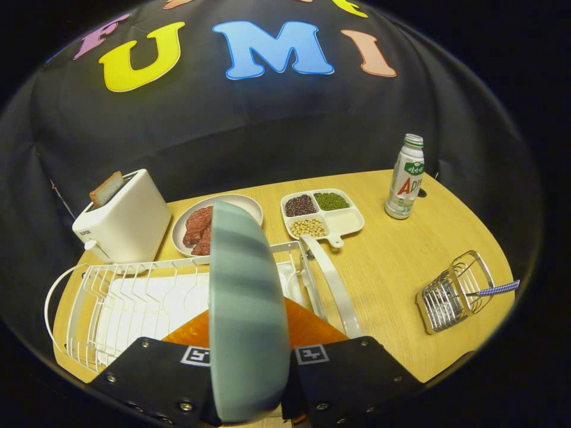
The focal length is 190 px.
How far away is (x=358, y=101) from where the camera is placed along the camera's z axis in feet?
1.82

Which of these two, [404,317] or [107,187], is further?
[107,187]

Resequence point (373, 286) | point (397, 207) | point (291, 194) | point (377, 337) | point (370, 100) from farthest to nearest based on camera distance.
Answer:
point (370, 100)
point (291, 194)
point (397, 207)
point (373, 286)
point (377, 337)

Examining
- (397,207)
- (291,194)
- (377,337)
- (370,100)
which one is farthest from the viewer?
(370,100)

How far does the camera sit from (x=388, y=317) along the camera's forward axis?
213 mm

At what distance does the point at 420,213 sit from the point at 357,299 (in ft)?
1.03

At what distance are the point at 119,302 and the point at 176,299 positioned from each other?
137mm

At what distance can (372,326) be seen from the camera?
0.674 ft

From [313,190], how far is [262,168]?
0.813ft

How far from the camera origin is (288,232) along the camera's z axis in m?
0.39

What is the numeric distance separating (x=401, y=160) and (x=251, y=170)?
1.520 feet

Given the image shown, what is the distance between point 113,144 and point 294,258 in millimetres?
674

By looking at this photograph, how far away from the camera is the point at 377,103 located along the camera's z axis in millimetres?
565

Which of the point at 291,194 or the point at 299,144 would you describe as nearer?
the point at 291,194

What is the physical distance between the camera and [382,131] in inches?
25.19

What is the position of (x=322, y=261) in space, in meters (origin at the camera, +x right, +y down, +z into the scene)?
(0.035, 0.051, 0.176)

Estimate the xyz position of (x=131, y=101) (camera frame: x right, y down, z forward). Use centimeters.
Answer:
(-44.8, -41.6, 35.3)

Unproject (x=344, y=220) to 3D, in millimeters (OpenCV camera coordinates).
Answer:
(119, 13, 379)

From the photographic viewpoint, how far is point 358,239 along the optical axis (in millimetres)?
355

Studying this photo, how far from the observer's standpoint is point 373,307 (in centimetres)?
23.2

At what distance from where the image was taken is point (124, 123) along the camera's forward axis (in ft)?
1.27

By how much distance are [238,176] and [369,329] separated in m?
0.60
